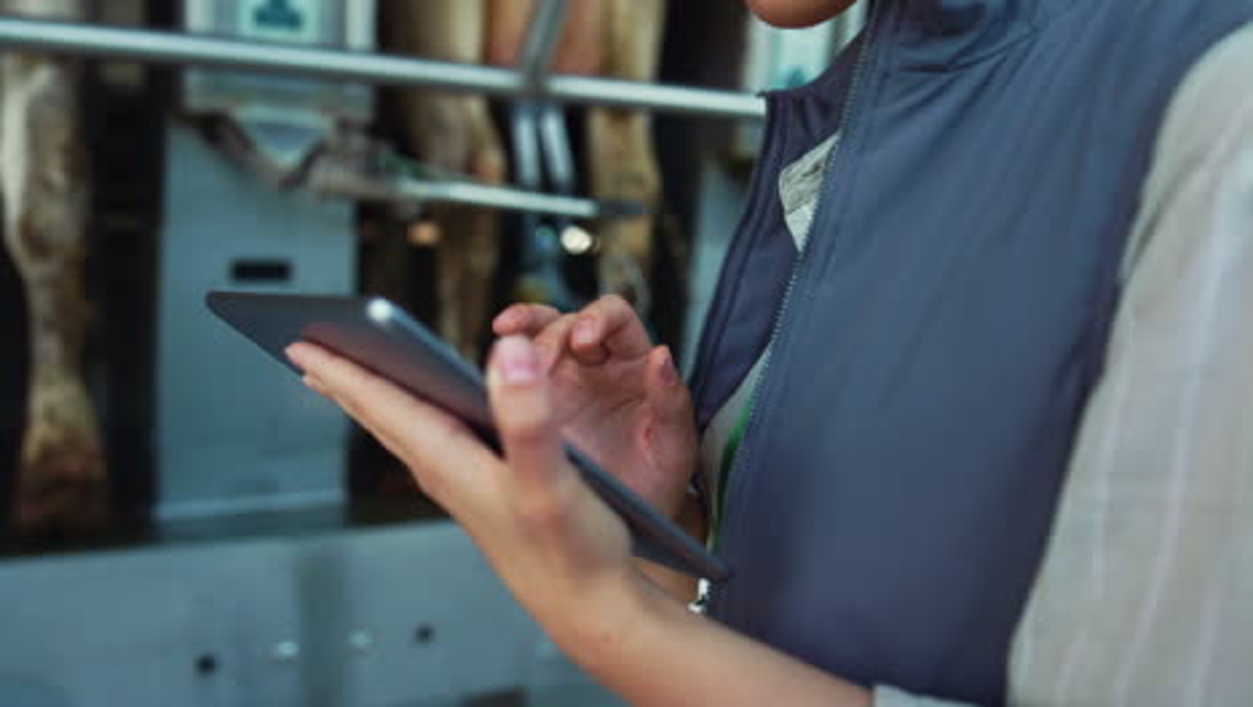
**If you stretched a string from the tablet at [443, 389] straight to the spot at pixel [868, 483], how long would it be? Measure in cm.**
18.7

**I'm trying to figure out how much farther back the spot at pixel [868, 483] is than the spot at pixel [1155, 421]. Any idea? Measure in cm.**
11.0

**From this vantage point, how far off is the tablet at [443, 389]? Measure in cm.**
67.8

